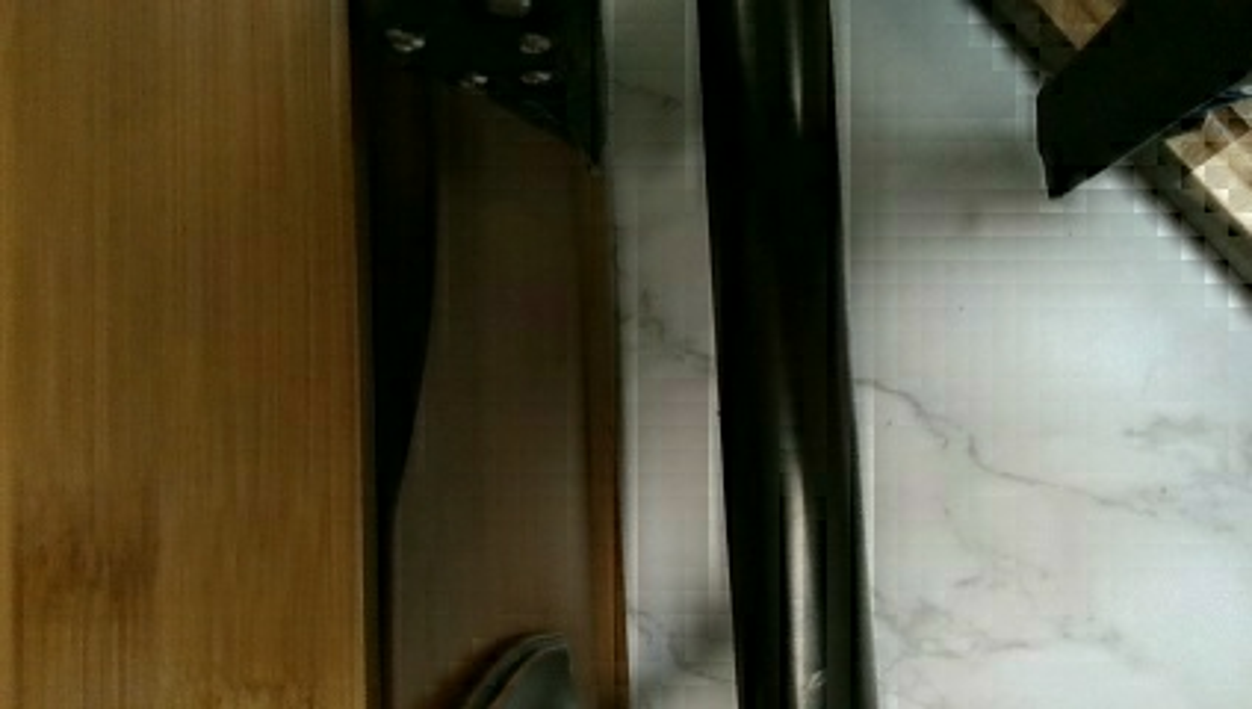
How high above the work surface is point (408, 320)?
Its height is 115 mm.
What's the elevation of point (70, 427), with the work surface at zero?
It's 129 mm up.
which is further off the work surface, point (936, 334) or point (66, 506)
Point (66, 506) is higher.
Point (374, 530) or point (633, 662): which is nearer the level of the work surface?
Point (633, 662) is lower.
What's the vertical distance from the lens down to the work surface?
It's 225 mm up.
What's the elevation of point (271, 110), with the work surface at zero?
Its height is 129 mm.
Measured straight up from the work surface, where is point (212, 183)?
It's 129 mm up.
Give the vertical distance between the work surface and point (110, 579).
Its height is 130 mm.
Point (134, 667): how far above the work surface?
It's 130 mm up.
